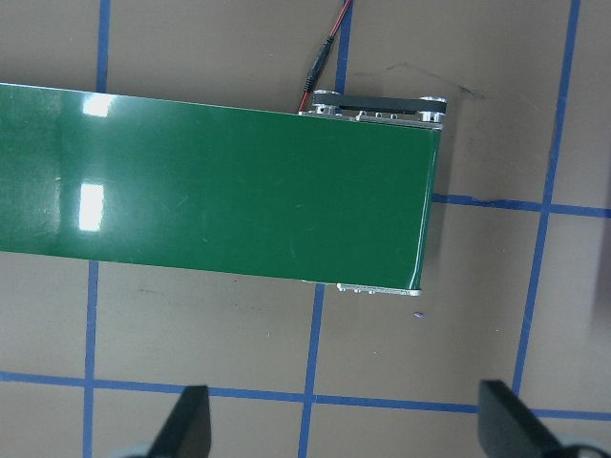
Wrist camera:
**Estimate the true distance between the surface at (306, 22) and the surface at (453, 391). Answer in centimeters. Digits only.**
43.6

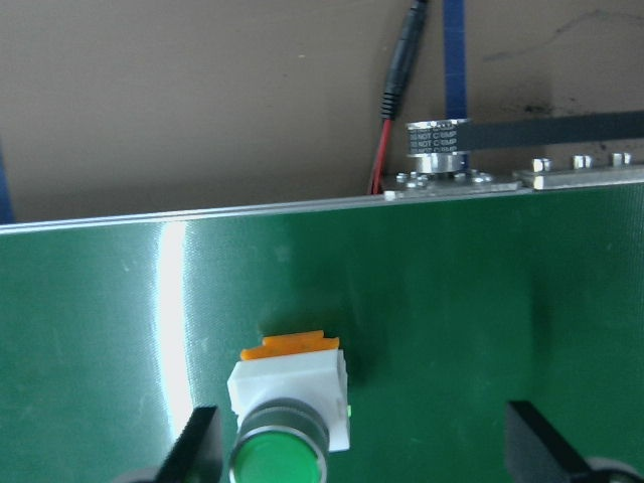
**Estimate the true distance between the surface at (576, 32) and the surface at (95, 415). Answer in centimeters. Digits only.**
27.7

